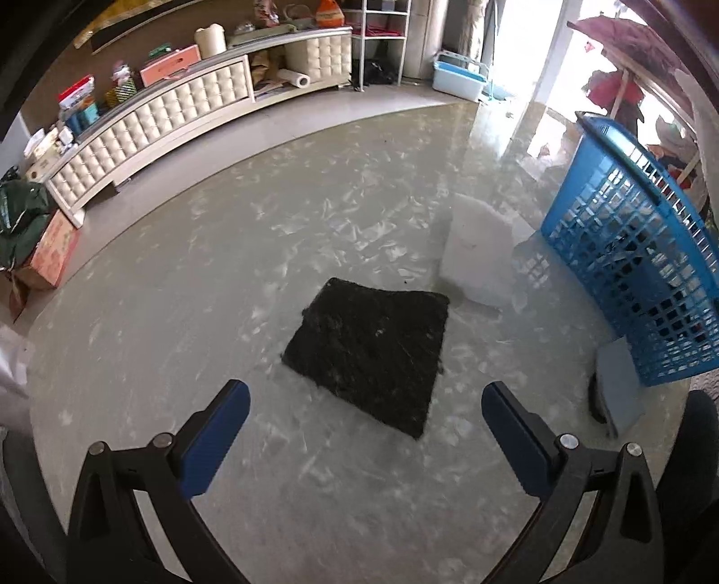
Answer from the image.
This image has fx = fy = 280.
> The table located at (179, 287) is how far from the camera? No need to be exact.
That's 18 cm.
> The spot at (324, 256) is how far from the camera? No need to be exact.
That's 20 cm.
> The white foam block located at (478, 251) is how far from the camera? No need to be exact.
That's 19 cm.
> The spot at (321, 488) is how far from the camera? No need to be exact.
That's 13 cm.
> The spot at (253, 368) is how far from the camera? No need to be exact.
That's 16 cm.
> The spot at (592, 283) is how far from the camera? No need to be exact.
That's 18 cm.
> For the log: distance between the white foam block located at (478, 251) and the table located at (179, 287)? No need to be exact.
They're about 24 cm apart.
